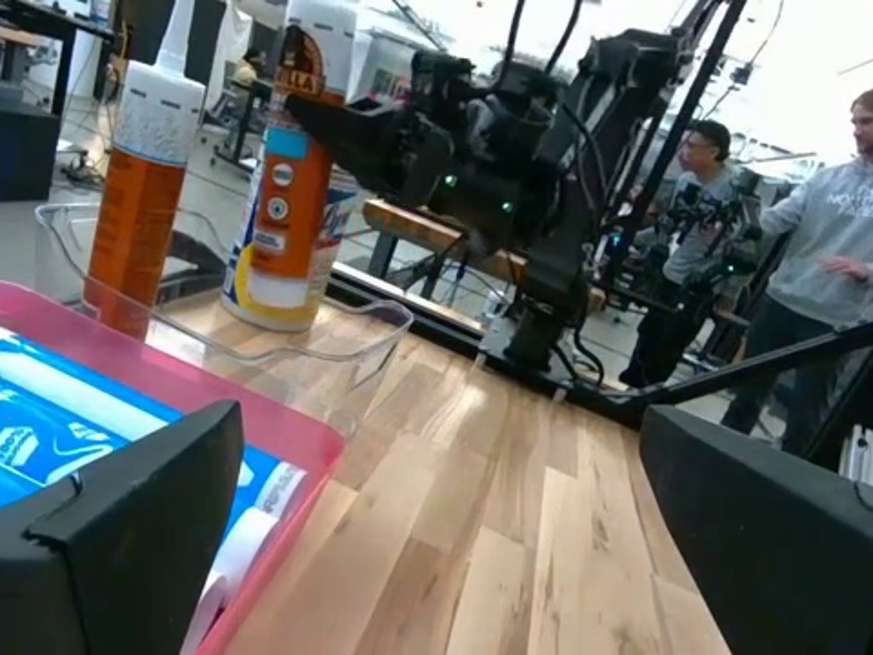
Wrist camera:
In the direction the gripper is pointing, would moving 8.7 cm leave the fingertips short of the blue-and-white silicone tube near (0, 421)?
a: No
b: Yes
b

If only the blue-and-white silicone tube near (0, 421) can move, must it move right to line up with the gripper?
a: Yes
b: No
a

